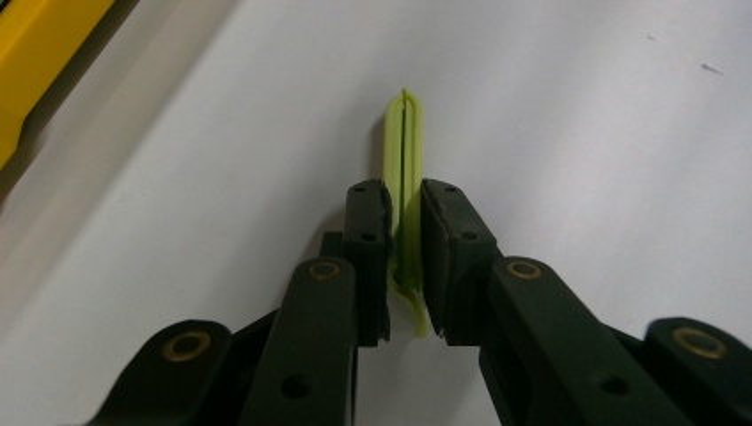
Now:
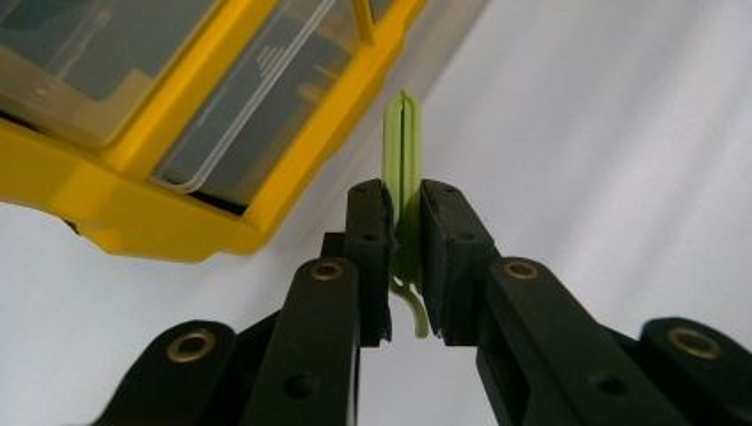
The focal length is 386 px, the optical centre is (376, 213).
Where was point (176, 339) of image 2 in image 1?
on the gripper
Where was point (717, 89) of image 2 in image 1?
[613, 212]
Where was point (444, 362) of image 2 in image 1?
out of view
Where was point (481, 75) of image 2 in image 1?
[179, 192]
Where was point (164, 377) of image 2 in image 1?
on the gripper
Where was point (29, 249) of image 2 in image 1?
out of view
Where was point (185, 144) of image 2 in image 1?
out of view
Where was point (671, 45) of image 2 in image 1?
[528, 123]
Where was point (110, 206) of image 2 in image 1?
out of view
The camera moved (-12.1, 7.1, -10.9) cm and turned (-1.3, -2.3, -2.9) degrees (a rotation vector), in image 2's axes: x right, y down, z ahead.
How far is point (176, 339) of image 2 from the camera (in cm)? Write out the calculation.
In image 1: it moves with the camera, so can't triangulate
Depth ~ 6.0 cm
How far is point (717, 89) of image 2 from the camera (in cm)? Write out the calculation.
In image 1: (613, 212)
Lens distortion: small
Without the rotation = (613, 212) rotated by (1.3, 2.3, 2.9) degrees = (635, 216)
Parallax in y = 216 - 89 = 127 px
Pixels from centre = 216 - 213 = 3 px
Depth = (focal length * move down - pixels from centre * move ahead) / parallax = (386 * 7.1 - 3 * (-10.9)) / 127 = (2740.6 - (-32.7)) / 127 = 2773.3 / 127 = 21.8 cm
